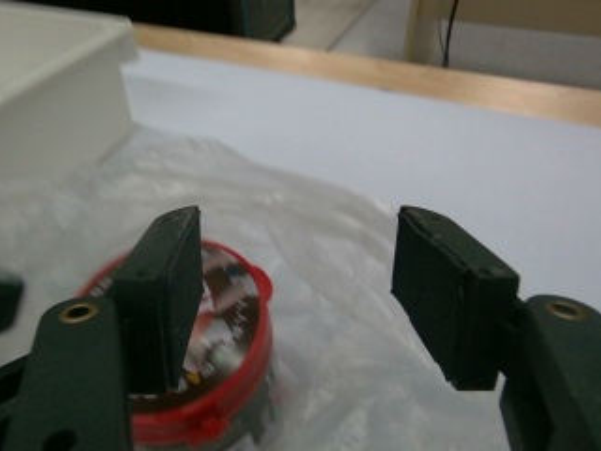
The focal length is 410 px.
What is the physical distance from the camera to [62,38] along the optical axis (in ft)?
1.007

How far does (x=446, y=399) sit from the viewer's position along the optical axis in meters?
0.174

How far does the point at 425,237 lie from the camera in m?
0.087

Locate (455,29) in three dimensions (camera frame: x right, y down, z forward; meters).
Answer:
(0.786, -1.001, 2.121)

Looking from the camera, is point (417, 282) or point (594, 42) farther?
point (594, 42)

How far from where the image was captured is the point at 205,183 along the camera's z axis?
0.274m

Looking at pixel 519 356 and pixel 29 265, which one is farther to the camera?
pixel 29 265

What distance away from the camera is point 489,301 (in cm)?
7.3

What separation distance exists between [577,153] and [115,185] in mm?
317

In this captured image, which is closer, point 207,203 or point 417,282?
point 417,282

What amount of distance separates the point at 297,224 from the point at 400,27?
2175 mm

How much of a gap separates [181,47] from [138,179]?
0.270 metres

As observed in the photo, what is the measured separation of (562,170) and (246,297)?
0.247 meters

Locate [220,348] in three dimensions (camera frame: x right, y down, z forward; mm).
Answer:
(-23, 35, 114)

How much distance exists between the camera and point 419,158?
0.945 feet

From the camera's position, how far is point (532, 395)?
68 mm

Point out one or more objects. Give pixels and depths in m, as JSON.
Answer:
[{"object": "red tin", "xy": [201, 376], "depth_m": 0.109}]

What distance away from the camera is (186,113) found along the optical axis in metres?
0.340
